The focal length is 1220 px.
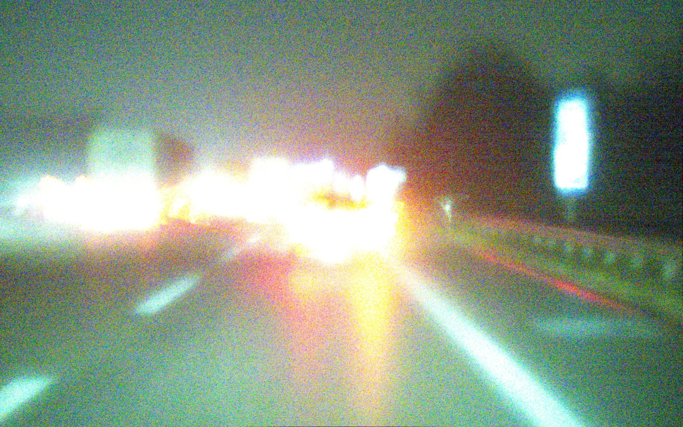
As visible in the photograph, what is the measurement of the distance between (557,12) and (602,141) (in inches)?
139

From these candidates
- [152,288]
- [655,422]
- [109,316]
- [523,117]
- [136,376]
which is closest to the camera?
[655,422]

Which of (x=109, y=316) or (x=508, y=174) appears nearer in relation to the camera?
(x=109, y=316)

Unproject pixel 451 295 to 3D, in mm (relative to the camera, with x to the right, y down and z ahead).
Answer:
(1639, 1245, 17708)

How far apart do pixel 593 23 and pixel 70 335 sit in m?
22.0

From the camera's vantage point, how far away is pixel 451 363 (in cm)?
1069

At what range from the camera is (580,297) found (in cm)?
3189

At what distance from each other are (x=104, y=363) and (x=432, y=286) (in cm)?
962

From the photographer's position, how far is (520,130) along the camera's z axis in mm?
32086

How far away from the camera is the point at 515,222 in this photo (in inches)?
1267

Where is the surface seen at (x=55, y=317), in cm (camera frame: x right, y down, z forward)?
(-336, 127, 1440)

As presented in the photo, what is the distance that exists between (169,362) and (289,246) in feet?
39.1

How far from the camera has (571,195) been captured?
32.0m

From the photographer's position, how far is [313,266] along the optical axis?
2255 centimetres

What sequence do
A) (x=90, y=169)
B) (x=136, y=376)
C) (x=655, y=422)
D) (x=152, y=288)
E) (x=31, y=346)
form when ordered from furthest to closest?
1. (x=90, y=169)
2. (x=152, y=288)
3. (x=31, y=346)
4. (x=136, y=376)
5. (x=655, y=422)

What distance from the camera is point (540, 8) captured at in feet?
104

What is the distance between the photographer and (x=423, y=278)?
20714 millimetres

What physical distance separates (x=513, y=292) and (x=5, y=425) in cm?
2501

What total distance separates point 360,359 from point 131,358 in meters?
2.03

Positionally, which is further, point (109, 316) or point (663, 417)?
point (109, 316)

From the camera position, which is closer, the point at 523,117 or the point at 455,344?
the point at 455,344

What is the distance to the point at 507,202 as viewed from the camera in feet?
106

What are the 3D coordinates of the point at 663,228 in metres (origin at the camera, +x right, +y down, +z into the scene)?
(8.37, 0.50, 31.46)
